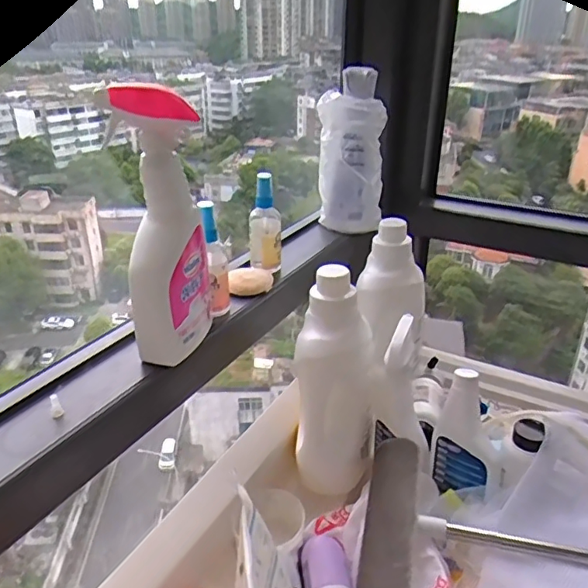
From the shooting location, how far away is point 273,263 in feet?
2.50

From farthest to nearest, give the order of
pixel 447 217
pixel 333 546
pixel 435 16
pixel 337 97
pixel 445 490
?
pixel 447 217 → pixel 435 16 → pixel 337 97 → pixel 445 490 → pixel 333 546

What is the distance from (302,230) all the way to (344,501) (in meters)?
0.47

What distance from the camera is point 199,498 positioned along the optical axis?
24.50 inches

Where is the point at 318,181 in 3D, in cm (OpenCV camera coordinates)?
(4.0, -18.1, 89.8)

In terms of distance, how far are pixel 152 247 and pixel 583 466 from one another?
60.5 cm

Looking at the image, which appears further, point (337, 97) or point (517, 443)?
point (337, 97)

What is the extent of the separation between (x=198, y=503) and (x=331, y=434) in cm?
17.7

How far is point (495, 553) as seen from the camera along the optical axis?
0.58 m

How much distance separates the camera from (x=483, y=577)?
0.57m

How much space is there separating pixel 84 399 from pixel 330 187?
0.53 m

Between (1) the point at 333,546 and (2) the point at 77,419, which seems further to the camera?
(1) the point at 333,546

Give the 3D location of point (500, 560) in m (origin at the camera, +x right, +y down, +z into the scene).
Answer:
(0.214, 0.275, 0.573)

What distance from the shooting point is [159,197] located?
0.52m

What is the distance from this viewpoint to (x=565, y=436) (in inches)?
25.63

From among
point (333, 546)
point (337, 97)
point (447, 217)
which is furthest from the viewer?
point (447, 217)

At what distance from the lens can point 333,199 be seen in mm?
901

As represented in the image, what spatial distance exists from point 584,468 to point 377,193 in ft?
1.62

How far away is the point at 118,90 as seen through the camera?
0.47 meters

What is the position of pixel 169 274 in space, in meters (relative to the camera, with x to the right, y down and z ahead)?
(-0.119, -0.018, 0.530)

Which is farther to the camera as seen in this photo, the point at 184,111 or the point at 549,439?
the point at 549,439

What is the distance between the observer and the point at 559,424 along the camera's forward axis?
65.0cm

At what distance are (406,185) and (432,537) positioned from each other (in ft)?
2.15
